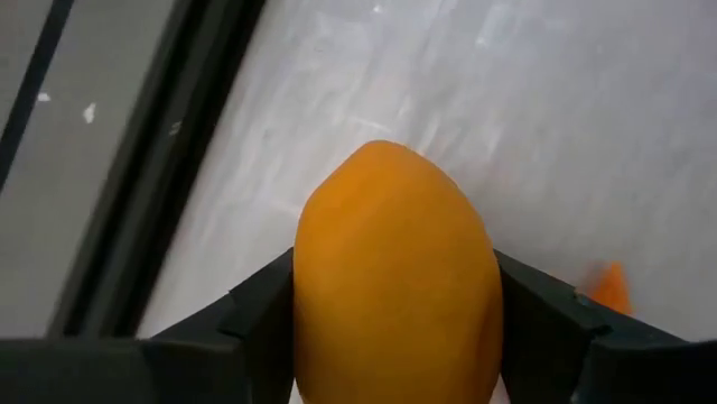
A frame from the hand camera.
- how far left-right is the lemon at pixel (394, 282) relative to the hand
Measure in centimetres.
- 0.4 cm to the left
